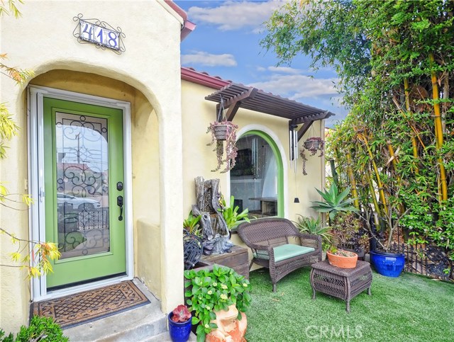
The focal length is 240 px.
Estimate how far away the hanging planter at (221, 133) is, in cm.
380.5
